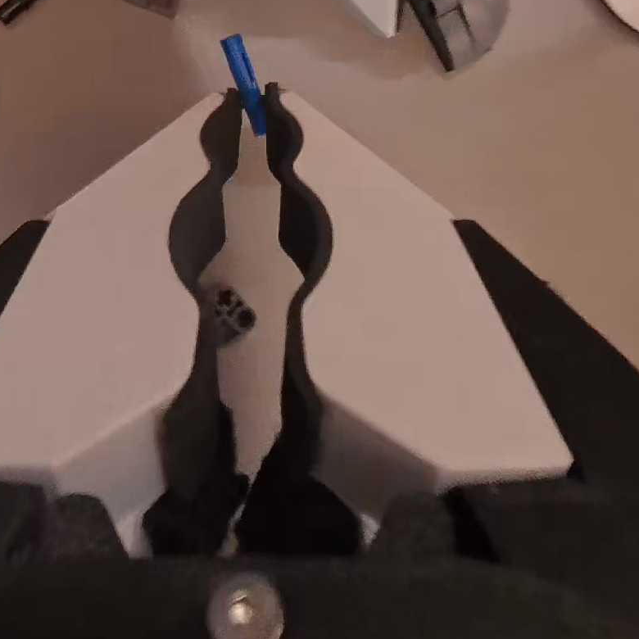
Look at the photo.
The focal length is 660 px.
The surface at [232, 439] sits 199 millimetres from the camera.
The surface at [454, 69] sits 199 millimetres from the camera.
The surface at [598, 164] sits 219 millimetres from the camera.
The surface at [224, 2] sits 180 millimetres from the camera.
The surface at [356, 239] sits 92 millimetres from the camera.
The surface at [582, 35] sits 212 millimetres from the camera.
